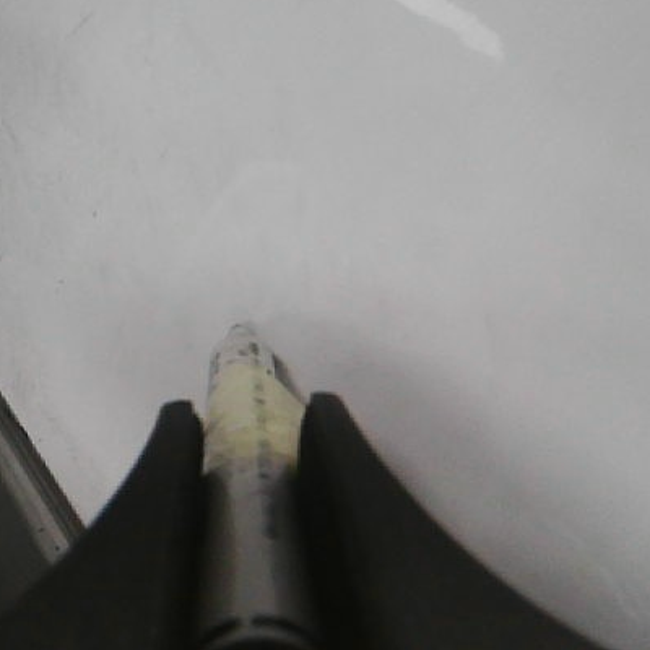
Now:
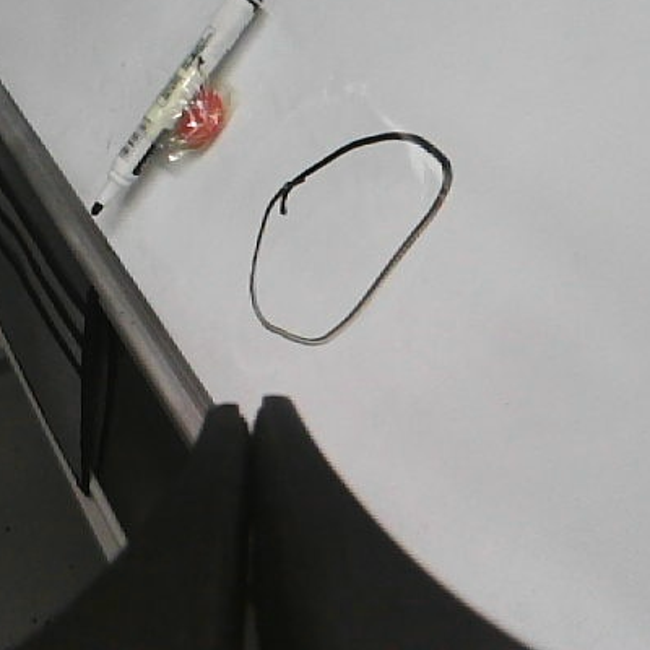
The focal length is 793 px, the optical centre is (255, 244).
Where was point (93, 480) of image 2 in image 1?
hidden
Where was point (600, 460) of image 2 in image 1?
out of view
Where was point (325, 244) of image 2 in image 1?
hidden
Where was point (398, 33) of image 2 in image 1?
[374, 32]
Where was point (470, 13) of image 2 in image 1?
out of view
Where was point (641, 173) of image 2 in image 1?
out of view
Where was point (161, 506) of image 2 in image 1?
on the gripper
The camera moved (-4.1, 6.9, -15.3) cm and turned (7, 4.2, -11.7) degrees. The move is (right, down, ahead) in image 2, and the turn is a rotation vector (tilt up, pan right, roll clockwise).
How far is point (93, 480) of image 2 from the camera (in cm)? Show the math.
Match in image 1: hidden, so can't triangulate
Depth by eye ~ 74.4 cm
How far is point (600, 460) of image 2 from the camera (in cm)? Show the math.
Match in image 1: out of view, so can't triangulate
Depth by eye ~ 26.0 cm
